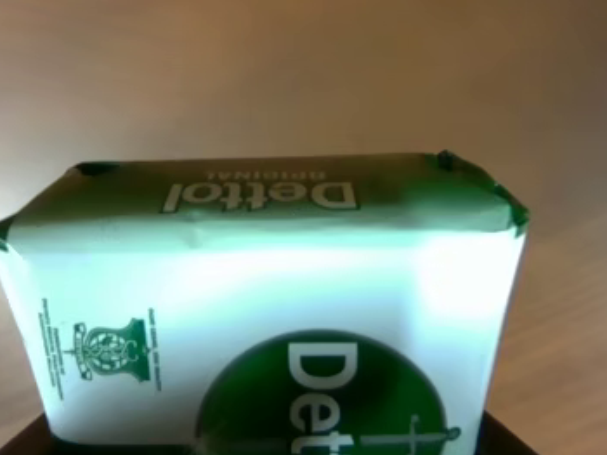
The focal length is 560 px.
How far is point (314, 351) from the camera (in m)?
0.060
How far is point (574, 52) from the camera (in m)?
0.195
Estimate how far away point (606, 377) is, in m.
0.211
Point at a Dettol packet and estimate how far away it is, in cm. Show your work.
Pixel: (257, 299)
Endpoints: (24, 340), (499, 327)
Apparent size = sqrt((499 - 24)**2 + (340 - 327)**2) = 475 px
Physical size ~ 5.1 cm
Depth = focal length * physical size / apparent size = 560 * 5.1 / 475 = 6.0 cm
